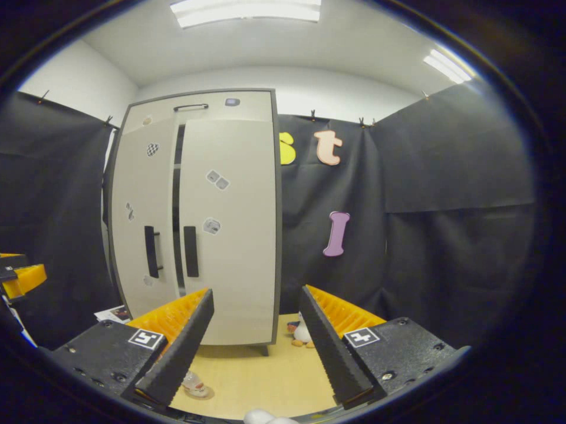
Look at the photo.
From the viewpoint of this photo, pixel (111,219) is 15 in away.
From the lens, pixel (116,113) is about 35 in away.
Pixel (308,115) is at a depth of 46 in.
